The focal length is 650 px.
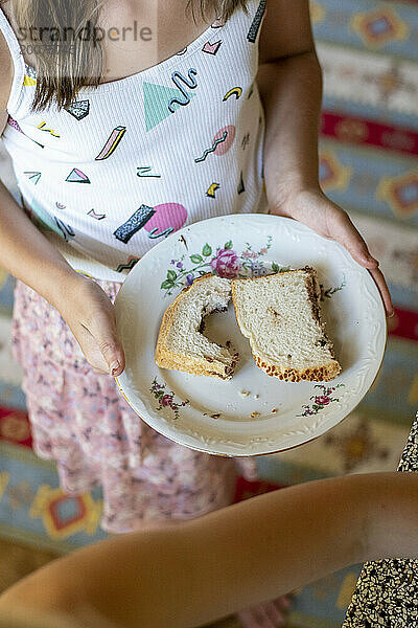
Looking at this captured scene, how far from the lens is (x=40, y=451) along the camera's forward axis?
1.21m

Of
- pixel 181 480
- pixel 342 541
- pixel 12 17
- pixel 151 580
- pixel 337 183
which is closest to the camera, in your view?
pixel 151 580

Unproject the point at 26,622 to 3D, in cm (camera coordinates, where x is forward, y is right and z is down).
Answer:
(33, -9, 16)

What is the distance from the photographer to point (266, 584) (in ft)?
1.58

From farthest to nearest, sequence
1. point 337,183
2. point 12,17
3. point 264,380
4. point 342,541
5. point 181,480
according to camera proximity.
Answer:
1. point 337,183
2. point 181,480
3. point 264,380
4. point 12,17
5. point 342,541

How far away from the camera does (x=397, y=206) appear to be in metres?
1.83

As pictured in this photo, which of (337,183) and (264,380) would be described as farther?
(337,183)

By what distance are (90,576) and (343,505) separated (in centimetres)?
24

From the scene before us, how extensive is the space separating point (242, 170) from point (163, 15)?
0.25 m

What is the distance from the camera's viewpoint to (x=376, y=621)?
690 millimetres

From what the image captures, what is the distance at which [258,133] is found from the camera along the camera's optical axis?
99 cm

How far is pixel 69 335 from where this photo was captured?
957 mm

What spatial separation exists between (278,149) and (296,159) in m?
0.04

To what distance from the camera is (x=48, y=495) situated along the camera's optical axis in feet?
4.78

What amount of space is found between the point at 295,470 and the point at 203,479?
39 cm

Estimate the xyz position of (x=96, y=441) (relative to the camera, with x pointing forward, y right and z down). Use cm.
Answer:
(107, -18, 21)

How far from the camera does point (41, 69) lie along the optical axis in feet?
2.36

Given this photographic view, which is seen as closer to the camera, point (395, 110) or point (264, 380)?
point (264, 380)

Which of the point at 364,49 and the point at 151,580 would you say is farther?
the point at 364,49

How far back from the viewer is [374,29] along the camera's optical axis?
2129 mm

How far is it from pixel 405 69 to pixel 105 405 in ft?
5.22

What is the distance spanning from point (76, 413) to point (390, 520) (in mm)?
593

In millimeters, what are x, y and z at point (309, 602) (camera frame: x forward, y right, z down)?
(772, 119, 341)
